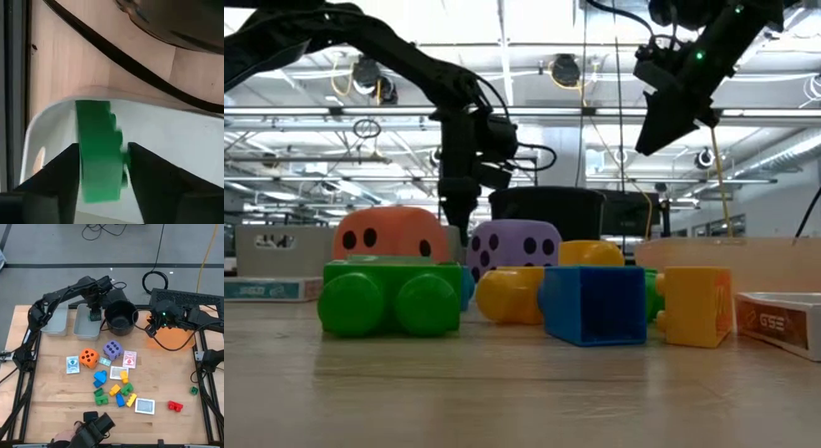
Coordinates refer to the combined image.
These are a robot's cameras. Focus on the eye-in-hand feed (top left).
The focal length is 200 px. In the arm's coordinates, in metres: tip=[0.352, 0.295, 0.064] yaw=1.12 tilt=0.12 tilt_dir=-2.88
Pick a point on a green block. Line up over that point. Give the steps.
Green block: pixel (99, 152)
Going straight down, the gripper lands at: (102, 149)
Error right in the picture ≈ -0.002 m
Error up in the picture ≈ 0.008 m
Picture right, in the arm's axes = (cos(yaw), sin(yaw)) = (cos(1.12), sin(1.12)) = (0.436, 0.900)
Picture up, in the arm's axes = (-sin(yaw), cos(yaw)) = (-0.900, 0.436)
Move = error right × picture right + error up × picture up = -0.002 × (0.436, 0.900) + 0.008 × (-0.900, 0.436) = (-0.008, 0.002) m
New position = tip + move = (0.352, 0.295) + (-0.008, 0.002) = (0.344, 0.297) m
Length of the move = √((-0.008)² + 0.002²) = 0.008 m
Lined up before moving (within 0.02 m)? 0.008 < 0.02, so yes
